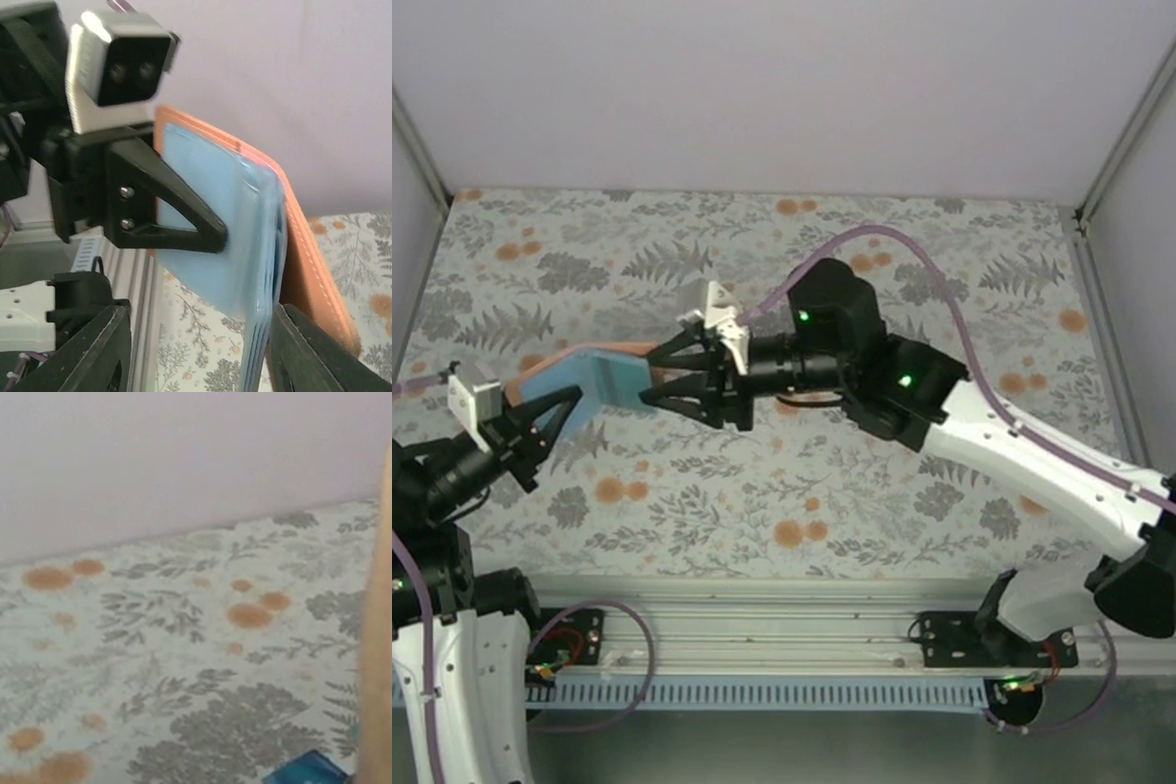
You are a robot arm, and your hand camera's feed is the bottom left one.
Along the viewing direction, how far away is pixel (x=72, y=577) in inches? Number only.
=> 30.4
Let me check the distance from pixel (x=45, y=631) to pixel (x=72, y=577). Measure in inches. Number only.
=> 3.4
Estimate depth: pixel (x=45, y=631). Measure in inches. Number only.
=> 27.4
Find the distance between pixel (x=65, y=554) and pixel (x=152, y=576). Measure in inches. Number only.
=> 3.3
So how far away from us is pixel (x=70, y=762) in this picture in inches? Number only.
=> 22.5
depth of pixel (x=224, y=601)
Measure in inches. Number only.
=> 30.0
